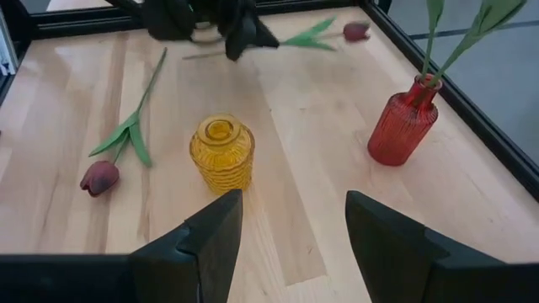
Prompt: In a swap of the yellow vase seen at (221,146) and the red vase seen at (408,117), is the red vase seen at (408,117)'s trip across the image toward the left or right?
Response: Left.

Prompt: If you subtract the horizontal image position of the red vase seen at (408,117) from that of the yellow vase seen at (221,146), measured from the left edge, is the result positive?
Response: No.

